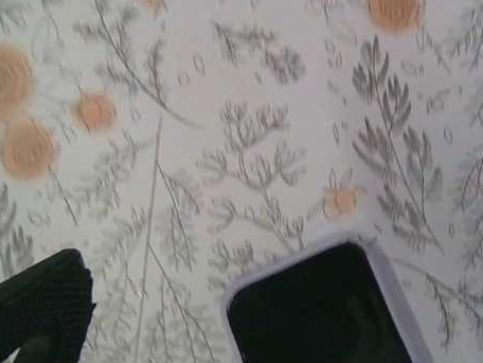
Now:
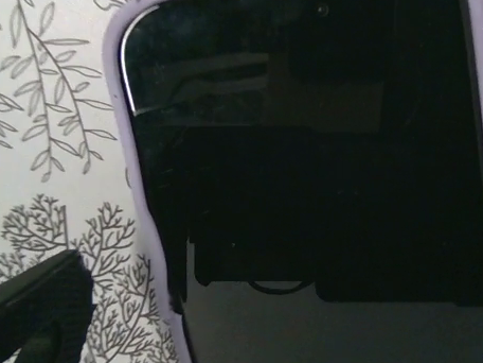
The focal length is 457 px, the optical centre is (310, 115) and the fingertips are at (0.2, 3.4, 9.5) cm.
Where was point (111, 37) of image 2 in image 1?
[221, 307]
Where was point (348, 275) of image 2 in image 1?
out of view
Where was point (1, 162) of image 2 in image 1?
out of view
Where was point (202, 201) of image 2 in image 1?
out of view
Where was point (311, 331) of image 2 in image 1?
out of view
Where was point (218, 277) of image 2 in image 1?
out of view
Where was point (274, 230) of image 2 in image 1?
out of view
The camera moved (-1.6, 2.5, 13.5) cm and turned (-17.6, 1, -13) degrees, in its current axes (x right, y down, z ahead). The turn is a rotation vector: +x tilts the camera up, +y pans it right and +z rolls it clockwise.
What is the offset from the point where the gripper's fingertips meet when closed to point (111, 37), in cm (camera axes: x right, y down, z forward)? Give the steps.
Same point in image 1: (221, 307)
Lens distortion: small
With the camera's turn undone = (221, 307) rotated by (17.6, -1, 13) degrees = (196, 134)
Parallax in y = 134 - 37 = 97 px
Pixels from centre = 134 - 115 = 19 px
Depth = (focal length * move down - pixels from centre * move ahead) / parallax = (457 * 2.5 - 19 * 13.5) / 97 = (1142.5 - 256.5) / 97 = 886 / 97 = 9.1 cm
Right of the camera = (x - centre x) * depth / focal length = (111 - 310) * 9.1 / 457 = -4.0 cm
Down from the camera = (y - centre y) * depth / focal length = (37 - 115) * 9.1 / 457 = -1.6 cm
Offset = (right, down, depth) - fingertips = (-4.0, -1.6, 9.1) - (0.2, 3.4, 9.5) = (-4.2, -5.0, -0.4) cm
Is that point where the fingertips would close? no
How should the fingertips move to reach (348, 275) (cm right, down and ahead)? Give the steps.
Same point in image 1: out of view, so can't triangulate
Depth by eye ~ 10.7 cm
Right of the camera = (x - centre x) * depth / focal length = (348 - 310) * 10.7 / 457 = 0.9 cm
Down from the camera = (y - centre y) * depth / focal length = (275 - 115) * 10.7 / 457 = 3.7 cm
Offset = (right, down, depth) - fingertips = (0.9, 3.7, 10.7) - (0.2, 3.4, 9.5) = (0.7, 0.3, 1.2) cm
Is that point where the fingertips would close? maybe
